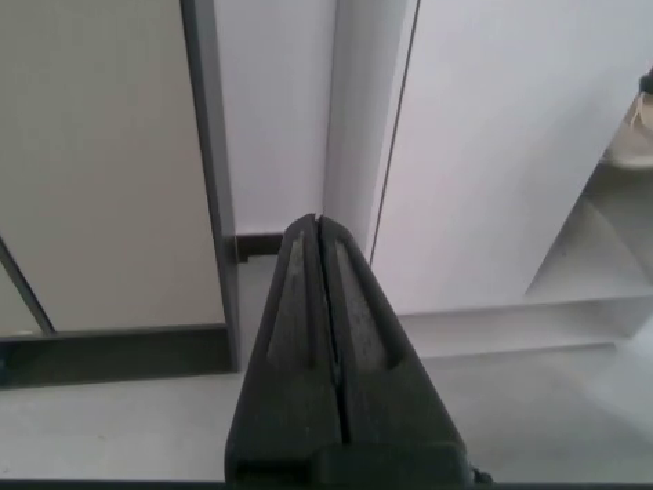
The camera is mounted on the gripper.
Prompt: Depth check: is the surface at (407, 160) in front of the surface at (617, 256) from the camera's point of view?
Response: Yes.

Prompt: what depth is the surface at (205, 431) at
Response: 58.4 centimeters.

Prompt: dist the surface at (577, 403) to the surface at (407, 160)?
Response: 47.7 centimeters.

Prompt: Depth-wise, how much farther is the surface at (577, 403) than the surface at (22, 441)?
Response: 12.8 centimeters.

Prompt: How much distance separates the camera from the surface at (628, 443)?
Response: 64.2 centimeters.

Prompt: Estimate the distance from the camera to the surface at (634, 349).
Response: 74.8 centimeters.

